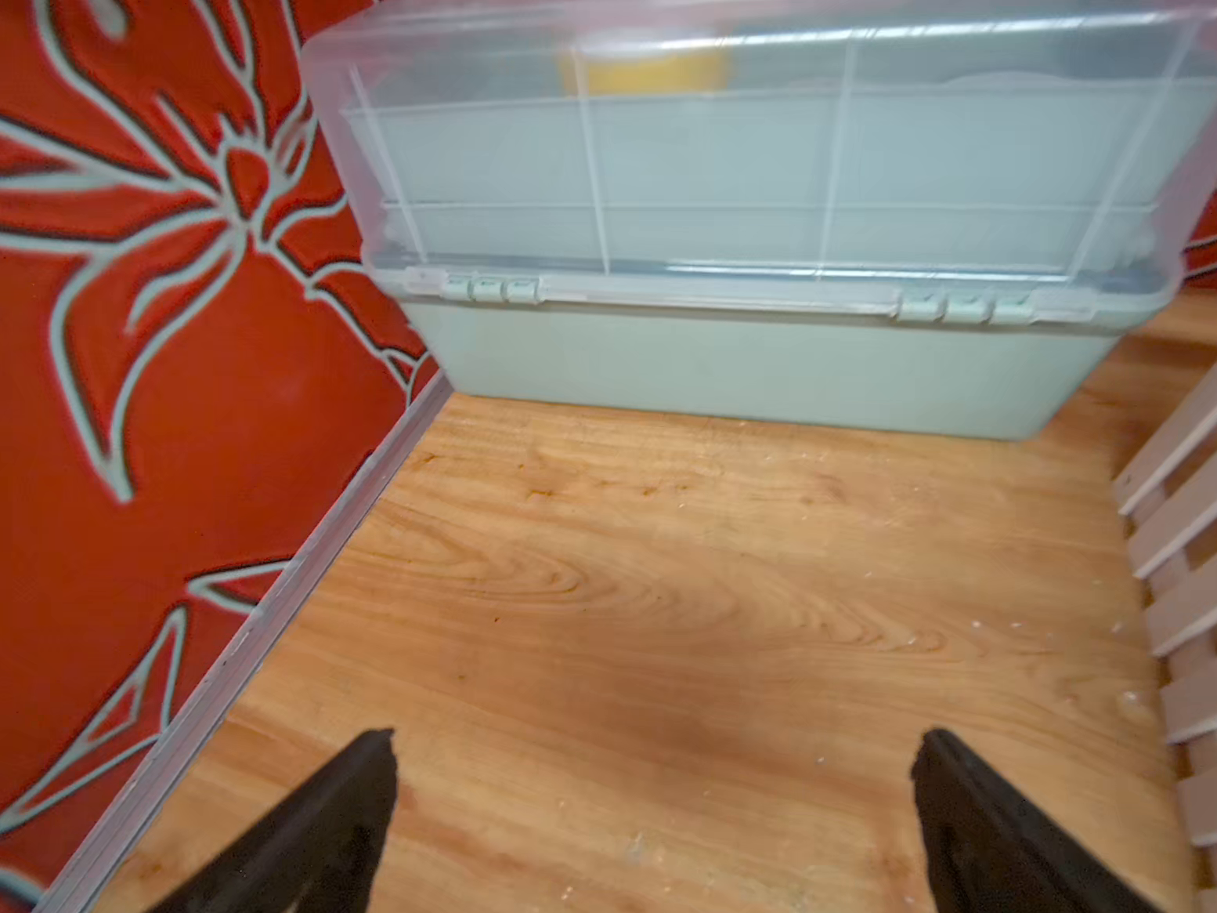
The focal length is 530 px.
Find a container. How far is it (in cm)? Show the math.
Pixel: (861, 210)
Edges: (356, 218), (1196, 218)
Span in the image = 1196 − 356 = 840 px
Real span ≈ 40.6 cm
Distance = focal length × real span / span in the image = 530 × 40.6 / 840 = 25.6 cm
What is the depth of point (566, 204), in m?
0.268
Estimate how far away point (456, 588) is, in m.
0.306
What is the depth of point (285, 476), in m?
0.365
